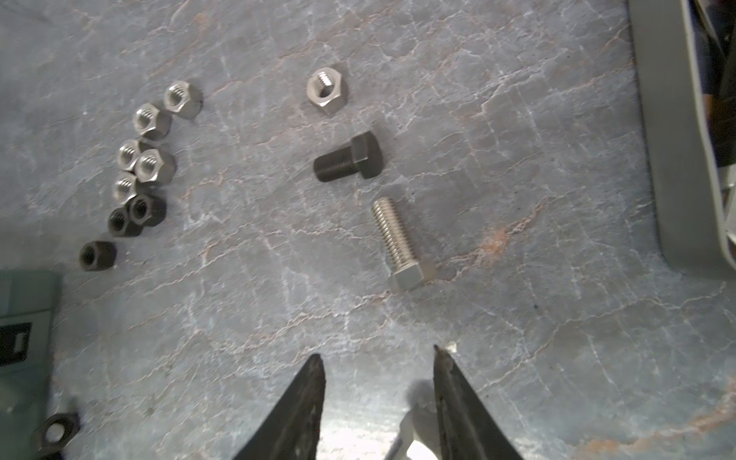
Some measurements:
the loose silver screw located at [401, 242] L/R of the fingertips: right
the nuts located at [147, 159] in-plane gripper correction (mm): left: 175; up: 37
the nuts located at [147, 159] camera range (mm): 200
Image vertical correction to aim the jaws at the loose silver screw located at [401, 242]: up
the loose silver screw located at [401, 242] depth (from camera) (mm): 149
